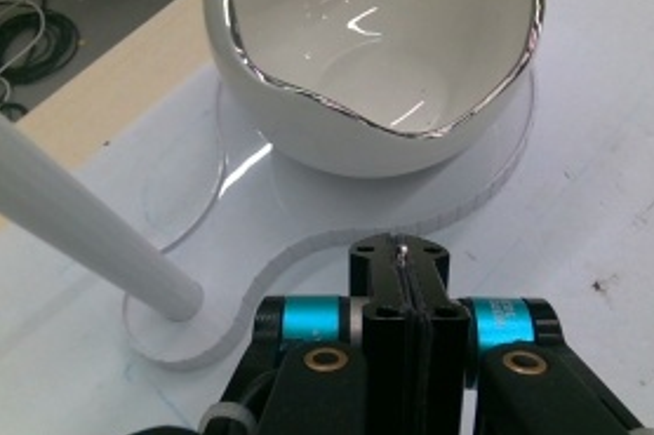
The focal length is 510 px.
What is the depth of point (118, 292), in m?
0.253
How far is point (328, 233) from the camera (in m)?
0.240
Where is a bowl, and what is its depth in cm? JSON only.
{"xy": [372, 59], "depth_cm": 26.3}
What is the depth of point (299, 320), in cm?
9.0
